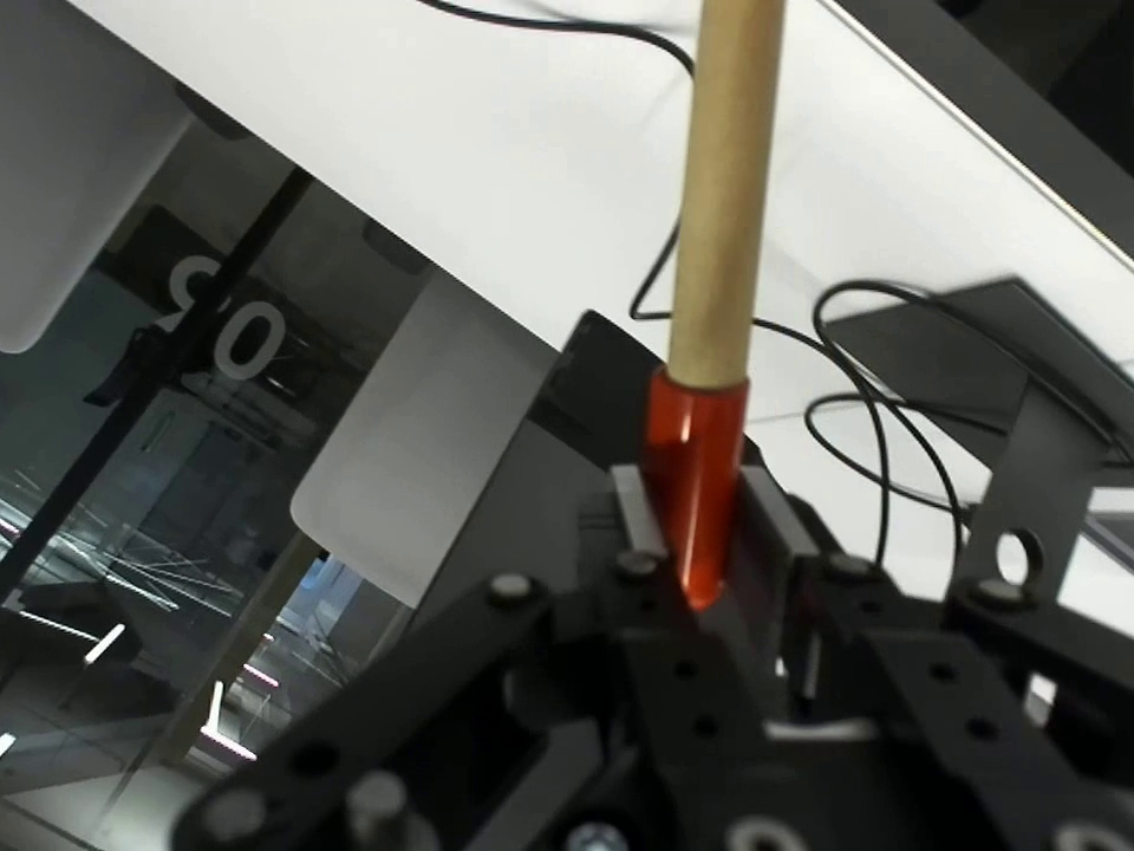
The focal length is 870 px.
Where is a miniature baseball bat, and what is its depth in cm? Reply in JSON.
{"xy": [723, 190], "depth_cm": 15.0}
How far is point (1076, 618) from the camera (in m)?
0.118
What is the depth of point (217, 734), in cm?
502.5
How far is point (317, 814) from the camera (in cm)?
8.1
